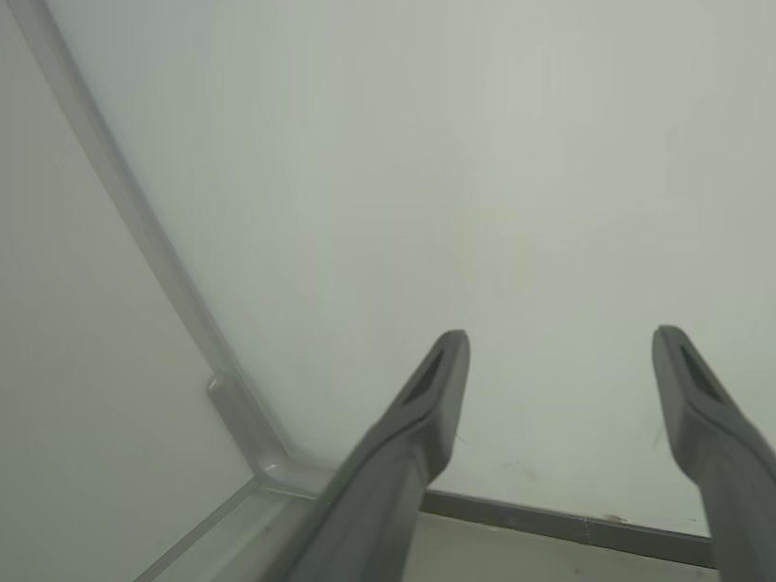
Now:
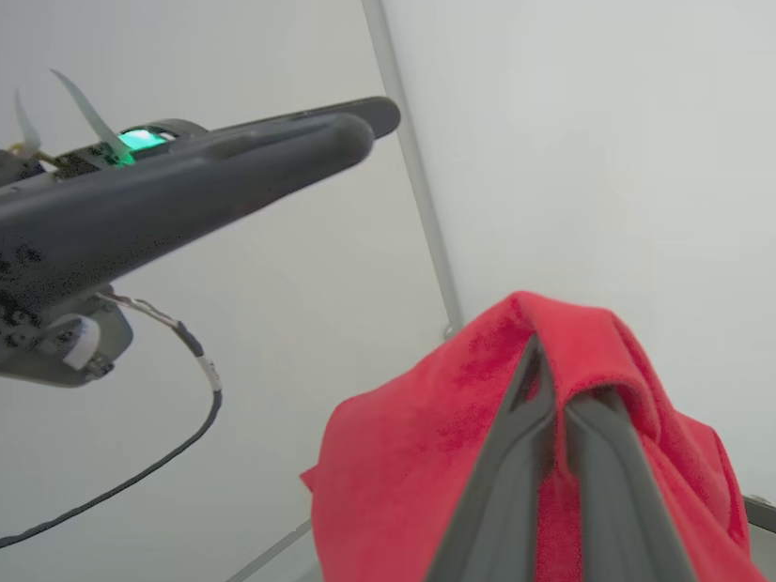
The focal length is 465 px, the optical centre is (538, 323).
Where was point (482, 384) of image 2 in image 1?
moved
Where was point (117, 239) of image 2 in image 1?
moved
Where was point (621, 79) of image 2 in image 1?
out of view
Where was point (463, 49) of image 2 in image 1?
out of view
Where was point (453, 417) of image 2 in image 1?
moved
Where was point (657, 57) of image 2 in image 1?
out of view
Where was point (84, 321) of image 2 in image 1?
out of view
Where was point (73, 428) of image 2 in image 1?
out of view
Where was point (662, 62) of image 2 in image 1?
out of view
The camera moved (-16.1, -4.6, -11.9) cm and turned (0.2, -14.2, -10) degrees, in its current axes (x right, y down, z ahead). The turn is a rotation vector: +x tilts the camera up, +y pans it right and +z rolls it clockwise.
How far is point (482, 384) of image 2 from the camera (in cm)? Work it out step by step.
Match in image 1: it moved, so can't triangulate
Estimated depth ≈ 11.4 cm
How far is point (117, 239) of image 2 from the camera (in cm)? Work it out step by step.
Match in image 1: it moved, so can't triangulate
Estimated depth ≈ 9.4 cm
